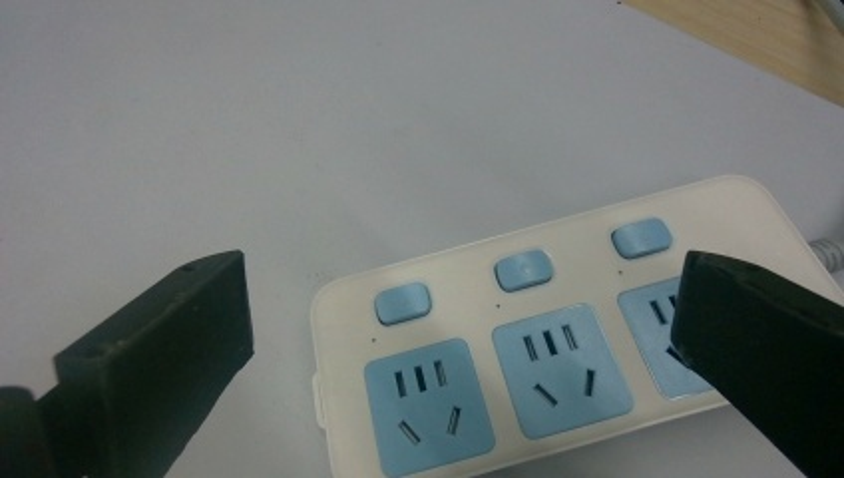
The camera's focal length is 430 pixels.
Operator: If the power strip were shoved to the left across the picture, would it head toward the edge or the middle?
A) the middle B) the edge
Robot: A) the middle
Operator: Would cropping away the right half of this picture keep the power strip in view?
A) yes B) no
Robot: B) no
